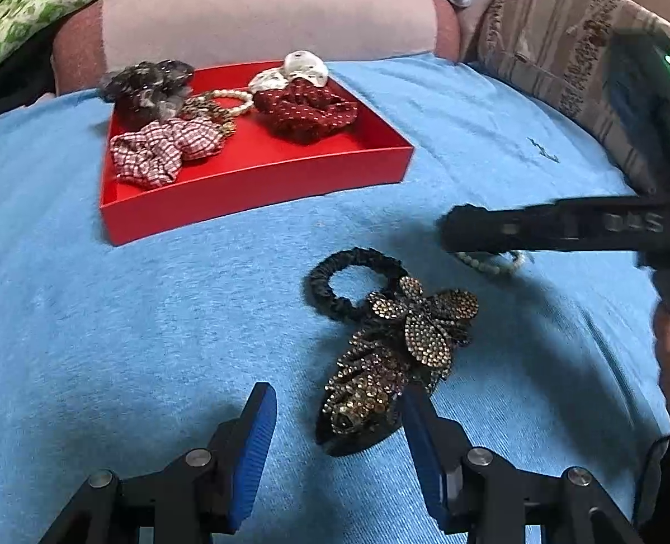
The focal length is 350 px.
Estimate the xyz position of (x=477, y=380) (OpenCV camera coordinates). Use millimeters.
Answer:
(79, 58, 170)

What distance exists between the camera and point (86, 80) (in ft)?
1.21

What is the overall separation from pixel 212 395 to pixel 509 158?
1.288 ft

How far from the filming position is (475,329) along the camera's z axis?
0.637 ft

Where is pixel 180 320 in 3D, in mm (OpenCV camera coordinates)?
(-83, 25, 170)

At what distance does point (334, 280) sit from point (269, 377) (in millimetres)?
72

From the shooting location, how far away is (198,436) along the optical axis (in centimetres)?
13.2

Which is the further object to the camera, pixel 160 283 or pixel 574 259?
pixel 574 259

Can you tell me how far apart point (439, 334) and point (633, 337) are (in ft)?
0.71

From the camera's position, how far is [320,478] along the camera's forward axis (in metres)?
0.13

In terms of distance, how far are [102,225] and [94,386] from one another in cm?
12.4

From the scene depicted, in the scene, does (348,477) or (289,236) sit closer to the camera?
(348,477)

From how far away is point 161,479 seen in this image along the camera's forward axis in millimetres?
63

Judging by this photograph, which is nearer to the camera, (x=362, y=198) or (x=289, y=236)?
(x=289, y=236)

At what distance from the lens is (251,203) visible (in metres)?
0.23

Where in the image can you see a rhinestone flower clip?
[399,354]

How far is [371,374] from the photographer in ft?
0.46

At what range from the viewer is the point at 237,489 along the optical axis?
0.07 meters

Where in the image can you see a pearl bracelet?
(231, 100)

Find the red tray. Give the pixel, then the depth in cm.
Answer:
(254, 187), 22.3 cm
